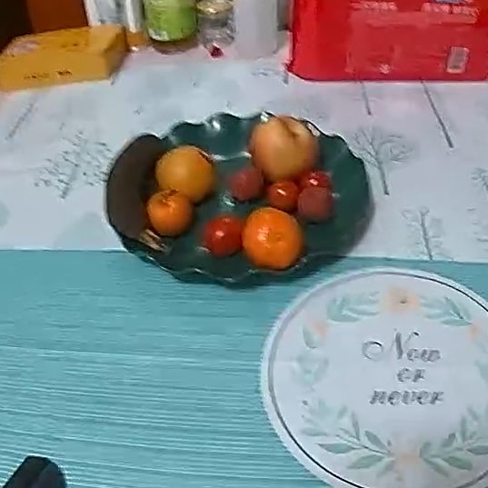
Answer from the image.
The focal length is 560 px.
- If I exchange the positions of the apple at [283, 144] and the red package at [393, 24], which way does the apple at [283, 144] travel in this photo, right or left? Format: JSON
- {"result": "right"}
- Which is nearer the left edge of the frame, the dark banana at [128, 189] or the red package at [393, 24]? Format: JSON
- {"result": "the dark banana"}
- Turning the picture 90 degrees clockwise into portrait, which half would hold the dark banana at [128, 189], the bottom or top? Format: JSON
- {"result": "top"}
- Rejecting the object shown higher in the frame, which of the orange at [271, 236] or the red package at [393, 24] would be chosen? Format: JSON
- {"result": "the orange"}
